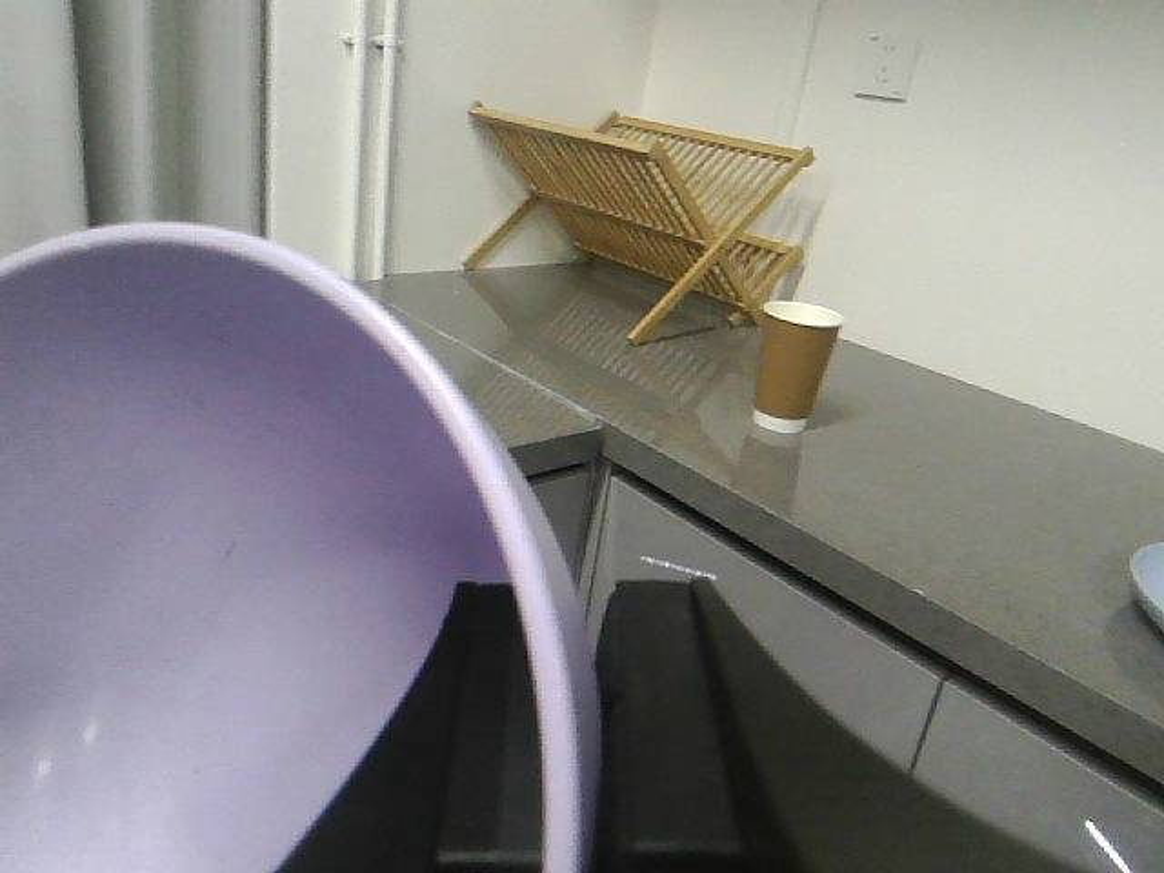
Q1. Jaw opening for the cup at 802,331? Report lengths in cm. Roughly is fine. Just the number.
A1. 7

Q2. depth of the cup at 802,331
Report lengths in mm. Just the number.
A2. 968

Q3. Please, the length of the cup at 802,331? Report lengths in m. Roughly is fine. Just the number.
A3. 0.15

